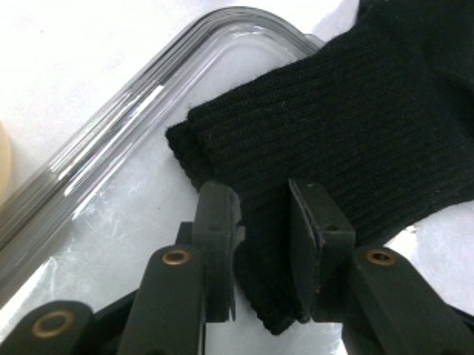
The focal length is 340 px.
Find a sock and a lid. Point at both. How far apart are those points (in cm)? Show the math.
Sock: pixel (377, 119), depth ≈ 11.7 cm
Lid: pixel (70, 242), depth ≈ 10.1 cm
Difference across the image ≈ 10.9 cm
Depth difference = 11.7 − 10.1 = 1.6 cm
Total distance = √(difference across the image² + depth difference²) = √(10.9² + 1.6²) = 11.0 cm
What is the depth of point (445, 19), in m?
0.154
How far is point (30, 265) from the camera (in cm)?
9.6
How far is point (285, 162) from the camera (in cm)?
9.9
